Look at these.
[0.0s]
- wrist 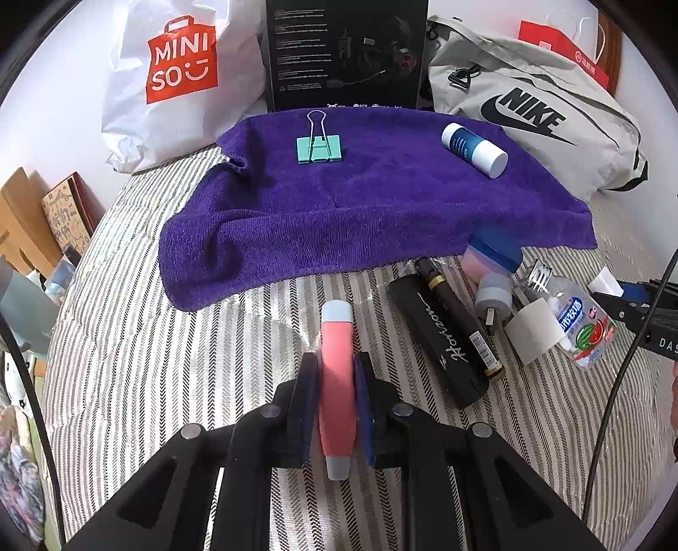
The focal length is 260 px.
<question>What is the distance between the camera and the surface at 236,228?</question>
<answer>~12.9 cm</answer>
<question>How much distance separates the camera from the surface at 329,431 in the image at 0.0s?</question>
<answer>~10.0 cm</answer>
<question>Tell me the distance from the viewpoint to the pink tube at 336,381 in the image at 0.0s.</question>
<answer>~11.0 cm</answer>
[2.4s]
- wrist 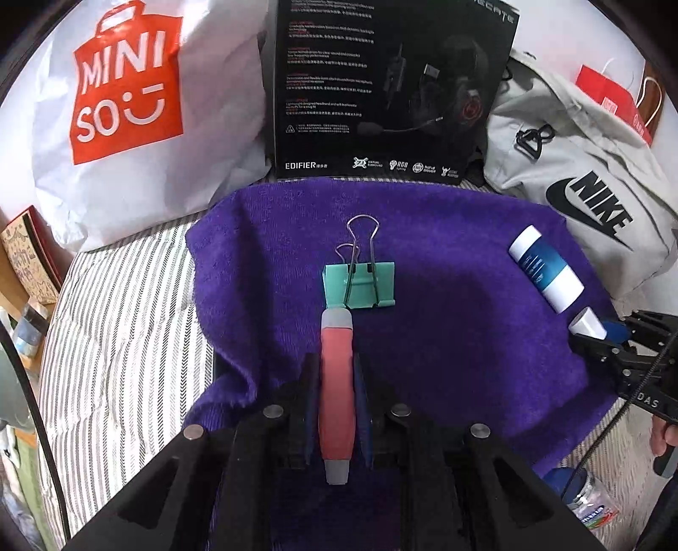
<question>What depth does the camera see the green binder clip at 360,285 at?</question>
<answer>~15.0 cm</answer>
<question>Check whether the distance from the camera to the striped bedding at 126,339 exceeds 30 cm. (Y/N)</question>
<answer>N</answer>
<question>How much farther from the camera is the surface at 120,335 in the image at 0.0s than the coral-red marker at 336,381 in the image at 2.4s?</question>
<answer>2.2 cm</answer>
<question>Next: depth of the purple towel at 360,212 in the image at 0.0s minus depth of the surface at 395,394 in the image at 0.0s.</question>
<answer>~4.9 cm</answer>
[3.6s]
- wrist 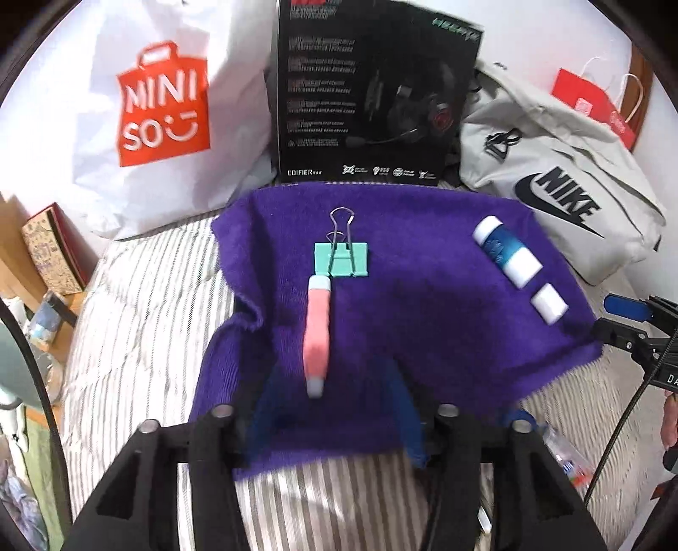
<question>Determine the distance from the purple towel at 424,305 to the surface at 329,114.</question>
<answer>~21.1 cm</answer>
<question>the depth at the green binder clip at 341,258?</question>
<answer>~20.4 cm</answer>
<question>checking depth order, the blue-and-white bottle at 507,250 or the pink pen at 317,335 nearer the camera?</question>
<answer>the pink pen</answer>
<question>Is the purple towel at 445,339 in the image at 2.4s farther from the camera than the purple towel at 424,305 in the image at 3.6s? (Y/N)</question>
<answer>N</answer>
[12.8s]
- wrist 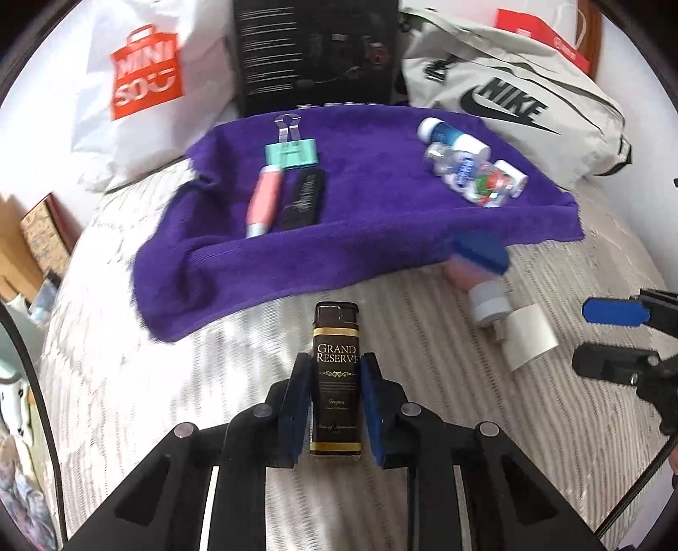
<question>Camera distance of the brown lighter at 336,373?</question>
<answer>~11.7 cm</answer>
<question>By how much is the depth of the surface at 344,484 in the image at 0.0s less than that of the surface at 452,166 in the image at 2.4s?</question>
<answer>14.7 cm</answer>
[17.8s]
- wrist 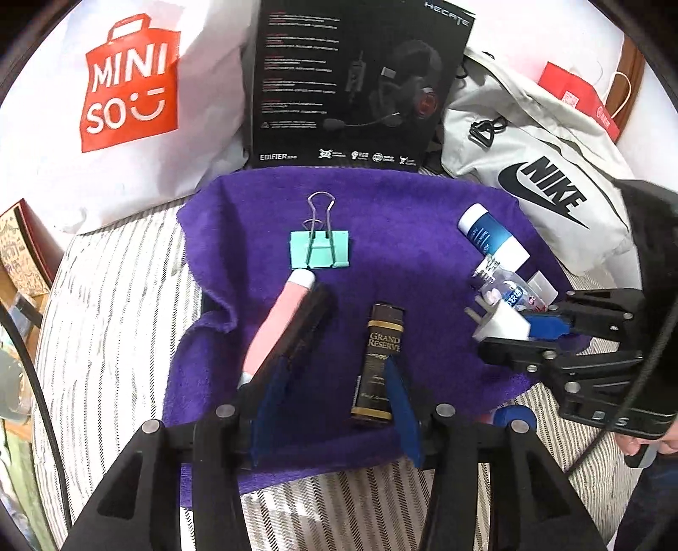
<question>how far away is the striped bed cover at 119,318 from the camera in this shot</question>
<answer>~14.6 cm</answer>
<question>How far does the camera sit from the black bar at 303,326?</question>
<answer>~14.5 cm</answer>
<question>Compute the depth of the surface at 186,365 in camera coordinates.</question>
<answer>~10.4 cm</answer>
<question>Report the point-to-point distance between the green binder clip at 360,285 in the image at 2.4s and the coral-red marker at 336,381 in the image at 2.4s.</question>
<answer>~6.0 cm</answer>
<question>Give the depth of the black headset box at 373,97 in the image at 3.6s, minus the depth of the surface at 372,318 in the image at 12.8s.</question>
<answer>6.7 cm</answer>
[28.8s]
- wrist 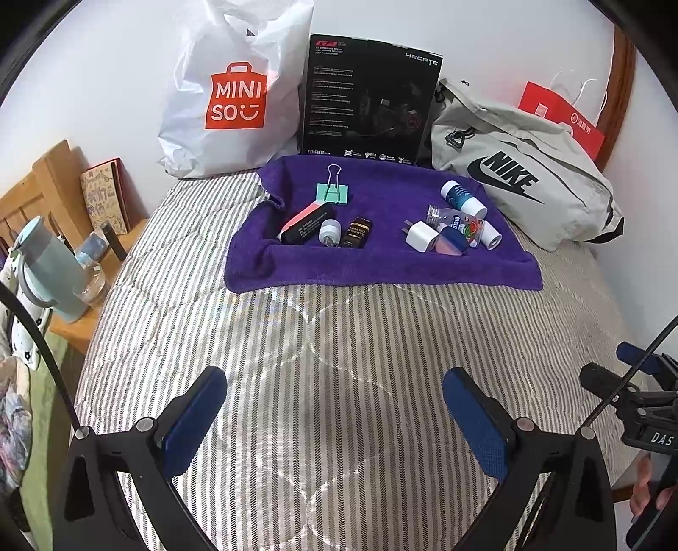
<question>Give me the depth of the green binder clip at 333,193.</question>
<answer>~33.1 cm</answer>
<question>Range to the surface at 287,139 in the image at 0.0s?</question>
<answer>~24.6 cm</answer>
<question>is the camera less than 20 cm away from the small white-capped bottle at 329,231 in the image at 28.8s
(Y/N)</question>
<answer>N</answer>
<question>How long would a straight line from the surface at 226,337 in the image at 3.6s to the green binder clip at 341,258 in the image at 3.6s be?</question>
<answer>~10.8 cm</answer>
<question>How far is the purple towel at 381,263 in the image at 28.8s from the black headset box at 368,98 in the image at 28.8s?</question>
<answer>~29.8 cm</answer>
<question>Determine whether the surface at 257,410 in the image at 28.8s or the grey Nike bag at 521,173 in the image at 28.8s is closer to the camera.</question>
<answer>the surface at 257,410 in the image at 28.8s</answer>
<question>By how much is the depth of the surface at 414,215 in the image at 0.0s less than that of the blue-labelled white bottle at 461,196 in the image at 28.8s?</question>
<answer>20.4 cm</answer>
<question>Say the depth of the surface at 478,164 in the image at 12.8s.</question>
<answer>~17.5 cm</answer>
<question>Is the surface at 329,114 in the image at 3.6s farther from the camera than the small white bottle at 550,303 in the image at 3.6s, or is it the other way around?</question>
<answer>the surface at 329,114 in the image at 3.6s</answer>
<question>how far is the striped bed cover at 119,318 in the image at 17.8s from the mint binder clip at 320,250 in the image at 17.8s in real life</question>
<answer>~16.5 cm</answer>
